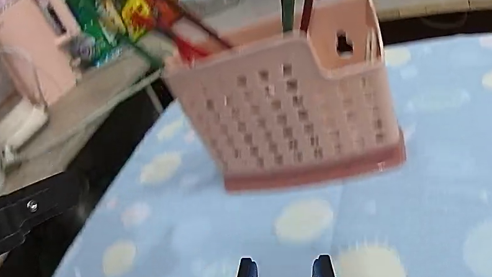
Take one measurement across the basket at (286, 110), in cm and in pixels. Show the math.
True size ≈ 15.6 cm
Edge pixels: (264, 19), (300, 185)
Apparent size = √((300 - 264)² + (185 - 19)²) = 170 px
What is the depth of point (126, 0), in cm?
94.1
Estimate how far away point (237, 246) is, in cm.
33.6
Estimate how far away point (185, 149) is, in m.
0.495
